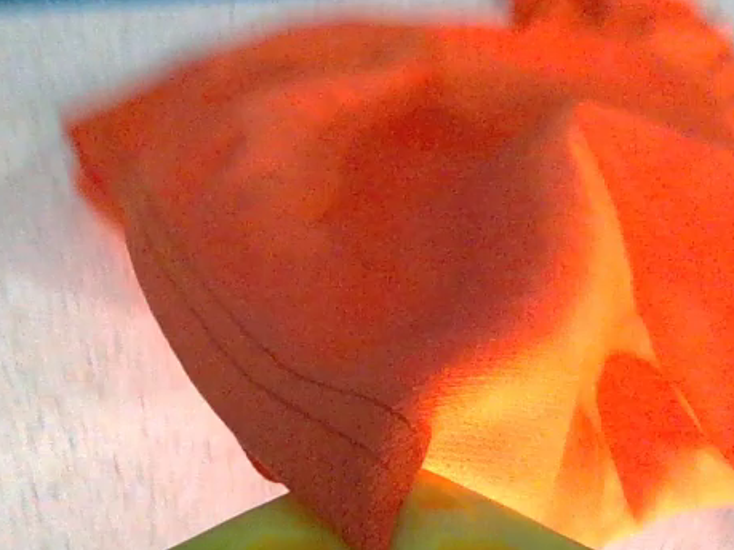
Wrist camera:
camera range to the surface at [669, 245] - 27.0cm
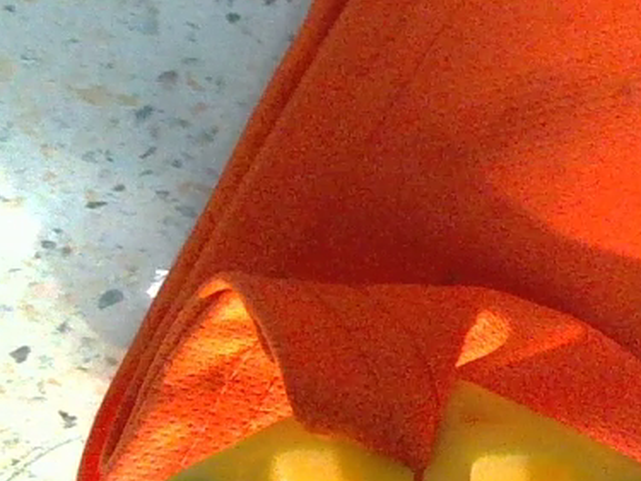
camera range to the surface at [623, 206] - 10.9cm
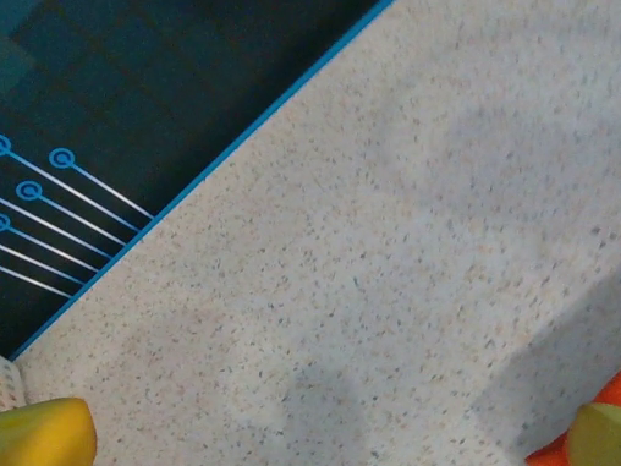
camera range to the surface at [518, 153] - 29.1cm
